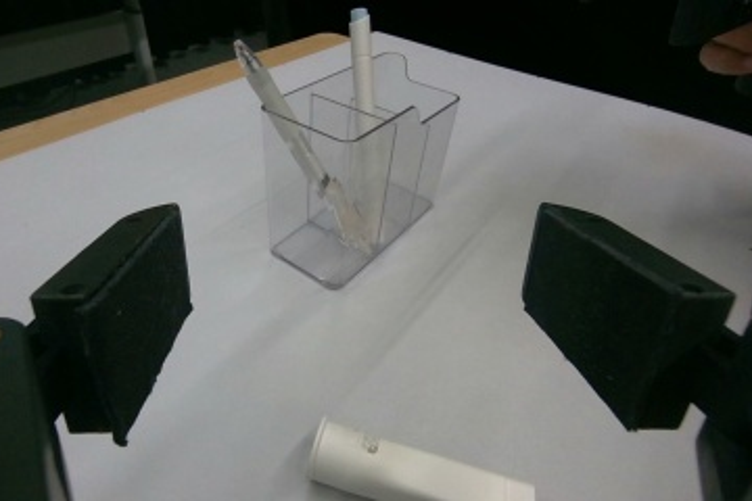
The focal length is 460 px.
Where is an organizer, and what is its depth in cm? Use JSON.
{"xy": [379, 151], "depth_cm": 23.9}
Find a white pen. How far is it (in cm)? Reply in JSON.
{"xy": [331, 191], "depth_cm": 23.8}
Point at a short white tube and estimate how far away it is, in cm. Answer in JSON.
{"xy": [370, 466], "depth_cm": 17.9}
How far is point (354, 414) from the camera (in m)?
0.219
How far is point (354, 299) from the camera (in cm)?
27.6
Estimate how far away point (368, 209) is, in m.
0.262
